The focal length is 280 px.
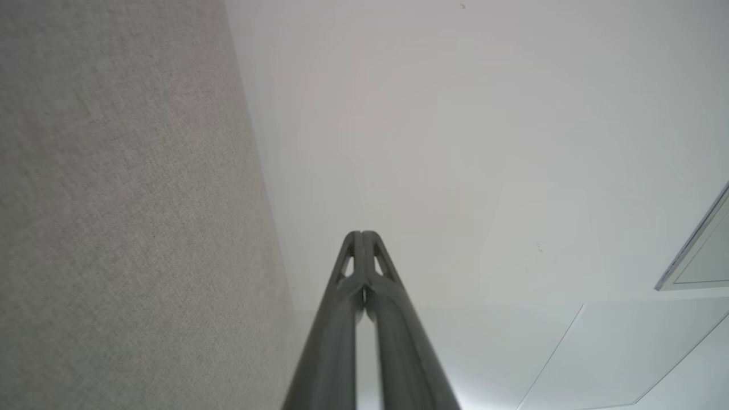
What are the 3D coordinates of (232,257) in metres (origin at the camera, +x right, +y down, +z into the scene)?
(-0.138, 0.067, 0.294)

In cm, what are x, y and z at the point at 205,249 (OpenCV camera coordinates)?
(-13.8, 4.9, 24.5)

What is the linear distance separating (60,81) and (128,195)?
0.068 meters

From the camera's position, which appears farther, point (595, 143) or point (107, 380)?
point (595, 143)

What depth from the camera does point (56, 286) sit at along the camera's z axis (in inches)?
4.93

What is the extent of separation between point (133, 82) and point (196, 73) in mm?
79

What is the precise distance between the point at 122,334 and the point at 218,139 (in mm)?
181

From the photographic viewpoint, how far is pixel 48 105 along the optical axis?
125 mm

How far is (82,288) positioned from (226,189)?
6.42 inches

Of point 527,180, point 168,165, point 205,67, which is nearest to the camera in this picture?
point 168,165

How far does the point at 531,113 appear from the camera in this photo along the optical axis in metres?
0.483

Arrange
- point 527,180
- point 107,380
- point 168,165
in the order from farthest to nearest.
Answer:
point 527,180
point 168,165
point 107,380

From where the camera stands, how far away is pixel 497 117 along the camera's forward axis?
0.499m

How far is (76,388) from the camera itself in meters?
0.132

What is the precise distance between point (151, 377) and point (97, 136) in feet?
0.518

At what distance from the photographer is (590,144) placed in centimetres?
49.6

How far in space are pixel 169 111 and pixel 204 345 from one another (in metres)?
0.196

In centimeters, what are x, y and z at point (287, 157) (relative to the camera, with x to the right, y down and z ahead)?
(-16.0, -7.7, 59.8)

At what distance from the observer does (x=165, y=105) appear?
8.02 inches

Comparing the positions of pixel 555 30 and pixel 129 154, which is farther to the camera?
pixel 555 30

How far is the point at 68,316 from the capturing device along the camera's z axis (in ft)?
0.427

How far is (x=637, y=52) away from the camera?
410 millimetres

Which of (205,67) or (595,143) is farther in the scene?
(595,143)
